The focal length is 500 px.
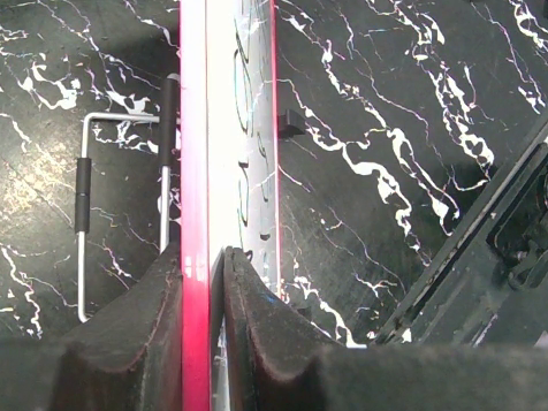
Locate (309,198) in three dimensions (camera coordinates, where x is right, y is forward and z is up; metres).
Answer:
(0.028, 0.425, 0.006)

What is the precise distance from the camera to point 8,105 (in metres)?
0.33

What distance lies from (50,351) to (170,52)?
381 millimetres

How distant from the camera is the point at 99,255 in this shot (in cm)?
34.9

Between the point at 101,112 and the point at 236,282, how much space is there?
290mm

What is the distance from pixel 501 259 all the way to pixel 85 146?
0.40 meters

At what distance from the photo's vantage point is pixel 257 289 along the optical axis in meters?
0.10

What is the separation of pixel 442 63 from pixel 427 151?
0.295ft

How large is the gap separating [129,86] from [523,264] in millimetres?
399

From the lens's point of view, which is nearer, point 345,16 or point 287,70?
point 287,70

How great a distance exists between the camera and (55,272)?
33.6 centimetres

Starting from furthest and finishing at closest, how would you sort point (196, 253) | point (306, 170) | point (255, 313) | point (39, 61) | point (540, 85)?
point (540, 85) → point (306, 170) → point (39, 61) → point (196, 253) → point (255, 313)

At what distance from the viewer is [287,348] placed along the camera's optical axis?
0.08 m

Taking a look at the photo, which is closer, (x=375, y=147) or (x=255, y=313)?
(x=255, y=313)

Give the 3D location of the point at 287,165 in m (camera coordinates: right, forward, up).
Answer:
(0.010, 0.420, 0.034)

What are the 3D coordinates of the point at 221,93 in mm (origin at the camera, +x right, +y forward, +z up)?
(-13, 125, 28)

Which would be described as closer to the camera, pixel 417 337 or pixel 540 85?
pixel 417 337

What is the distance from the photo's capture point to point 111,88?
362 millimetres

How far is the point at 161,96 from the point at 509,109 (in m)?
0.36

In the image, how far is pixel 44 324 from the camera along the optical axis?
33.0 cm

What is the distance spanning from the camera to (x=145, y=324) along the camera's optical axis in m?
0.08

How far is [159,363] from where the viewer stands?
2.64 inches

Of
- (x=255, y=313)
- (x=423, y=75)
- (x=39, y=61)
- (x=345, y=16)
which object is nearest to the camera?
(x=255, y=313)
